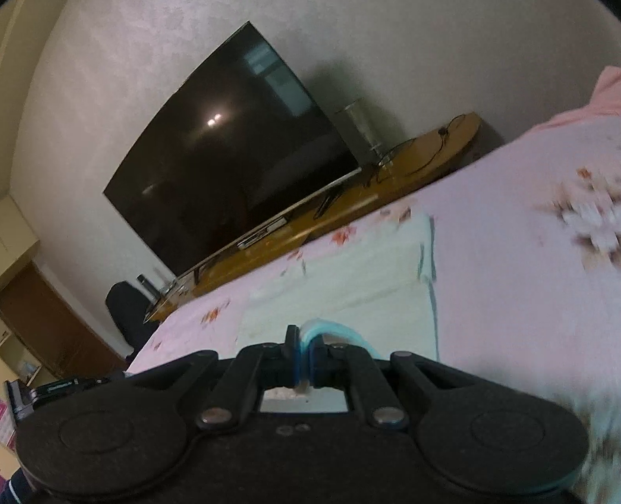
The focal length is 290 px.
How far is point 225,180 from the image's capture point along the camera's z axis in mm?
1188

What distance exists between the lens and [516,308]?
25.9 cm

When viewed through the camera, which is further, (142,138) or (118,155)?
(118,155)

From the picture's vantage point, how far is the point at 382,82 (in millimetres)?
1064

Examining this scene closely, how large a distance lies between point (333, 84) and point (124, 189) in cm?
115.9

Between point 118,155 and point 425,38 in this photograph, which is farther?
point 118,155

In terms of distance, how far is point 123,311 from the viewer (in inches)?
87.16

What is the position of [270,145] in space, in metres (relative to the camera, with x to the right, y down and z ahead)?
(-0.151, -0.410, 1.069)

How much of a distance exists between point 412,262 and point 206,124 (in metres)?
0.994

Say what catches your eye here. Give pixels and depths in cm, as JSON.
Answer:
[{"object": "dark chair", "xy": [127, 315], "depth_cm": 220.7}]

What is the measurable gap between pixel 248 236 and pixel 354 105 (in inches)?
29.53

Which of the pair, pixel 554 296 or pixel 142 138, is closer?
pixel 554 296

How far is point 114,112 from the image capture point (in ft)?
4.336

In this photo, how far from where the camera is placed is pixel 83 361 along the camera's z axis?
8.159 ft

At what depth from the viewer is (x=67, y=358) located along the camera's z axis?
231.6 cm

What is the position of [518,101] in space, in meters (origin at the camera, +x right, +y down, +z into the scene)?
(0.926, -0.683, 0.930)

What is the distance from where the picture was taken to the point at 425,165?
0.893 meters

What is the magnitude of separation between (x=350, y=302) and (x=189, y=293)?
1210 millimetres
